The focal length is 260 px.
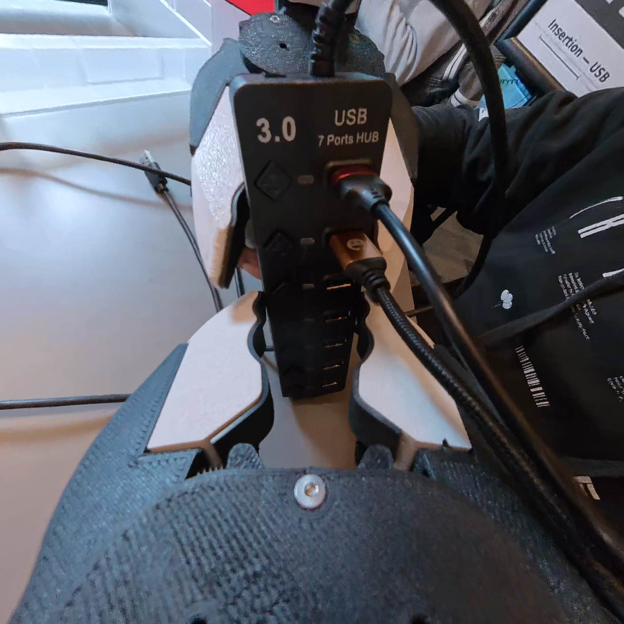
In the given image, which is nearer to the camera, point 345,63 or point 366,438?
point 366,438

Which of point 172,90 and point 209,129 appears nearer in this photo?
point 209,129

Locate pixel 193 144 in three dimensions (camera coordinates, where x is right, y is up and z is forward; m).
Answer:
(-0.048, 0.068, 0.106)

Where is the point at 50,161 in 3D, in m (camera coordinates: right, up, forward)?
(-0.202, 0.116, 0.202)

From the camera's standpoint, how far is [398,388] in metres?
0.076

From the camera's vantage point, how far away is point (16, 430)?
0.133 m

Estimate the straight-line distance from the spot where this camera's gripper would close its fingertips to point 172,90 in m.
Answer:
0.312

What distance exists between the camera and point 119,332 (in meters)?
0.171

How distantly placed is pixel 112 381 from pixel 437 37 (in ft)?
3.270

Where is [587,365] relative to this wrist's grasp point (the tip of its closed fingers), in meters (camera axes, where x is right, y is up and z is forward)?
(0.199, -0.048, 0.045)

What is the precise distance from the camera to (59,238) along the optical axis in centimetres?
18.1

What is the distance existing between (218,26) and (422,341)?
591 mm

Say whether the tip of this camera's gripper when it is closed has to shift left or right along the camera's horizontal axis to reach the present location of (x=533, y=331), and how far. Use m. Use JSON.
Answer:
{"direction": "right", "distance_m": 0.186}

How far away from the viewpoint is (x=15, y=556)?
4.57 inches

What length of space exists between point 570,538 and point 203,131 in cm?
16.0

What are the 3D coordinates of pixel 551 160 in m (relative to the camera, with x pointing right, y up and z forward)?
(0.248, 0.157, 0.272)

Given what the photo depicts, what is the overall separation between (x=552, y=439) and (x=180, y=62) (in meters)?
0.468

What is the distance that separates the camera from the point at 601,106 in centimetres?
24.3

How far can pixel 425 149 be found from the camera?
30.9cm

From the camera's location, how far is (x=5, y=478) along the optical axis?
0.409 ft

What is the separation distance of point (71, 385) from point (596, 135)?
46.7 centimetres

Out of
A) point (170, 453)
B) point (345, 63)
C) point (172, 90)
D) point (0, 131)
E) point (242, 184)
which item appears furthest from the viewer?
point (172, 90)

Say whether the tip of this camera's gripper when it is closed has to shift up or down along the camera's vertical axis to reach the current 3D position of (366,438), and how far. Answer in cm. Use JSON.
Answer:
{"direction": "down", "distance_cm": 4.5}

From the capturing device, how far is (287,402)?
195 millimetres

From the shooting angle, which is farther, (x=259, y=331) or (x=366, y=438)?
(x=259, y=331)

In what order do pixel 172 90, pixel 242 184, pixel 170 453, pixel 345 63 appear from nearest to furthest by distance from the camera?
1. pixel 170 453
2. pixel 242 184
3. pixel 345 63
4. pixel 172 90

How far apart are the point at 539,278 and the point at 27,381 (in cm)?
37.2
